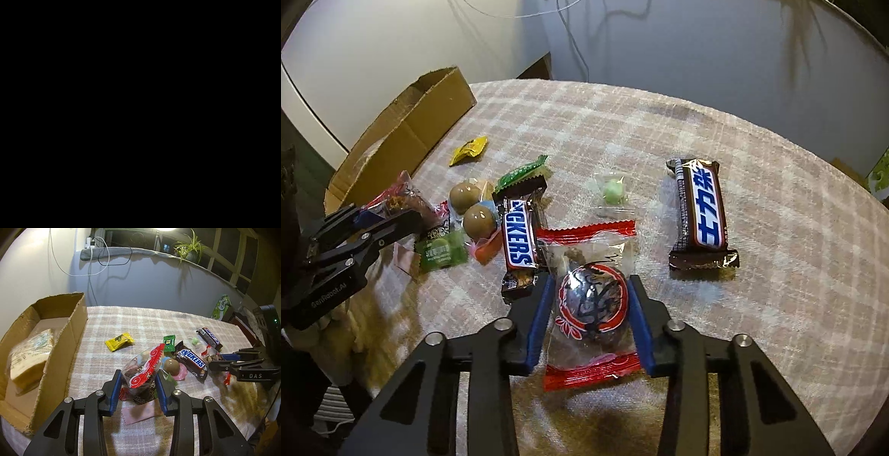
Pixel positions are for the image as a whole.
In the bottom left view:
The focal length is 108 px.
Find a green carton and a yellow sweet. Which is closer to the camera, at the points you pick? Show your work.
Green carton: at (222, 306), depth: about 68.0 cm
Yellow sweet: at (120, 341), depth: about 18.3 cm
Compare the depths: 18.3 < 68.0
Closer: yellow sweet
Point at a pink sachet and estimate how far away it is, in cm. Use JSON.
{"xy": [140, 412], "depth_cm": 10.8}
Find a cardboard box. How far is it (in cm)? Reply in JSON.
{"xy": [58, 347], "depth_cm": 9.8}
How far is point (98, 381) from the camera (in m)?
0.137
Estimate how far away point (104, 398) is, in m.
0.071
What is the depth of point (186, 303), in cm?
74.0
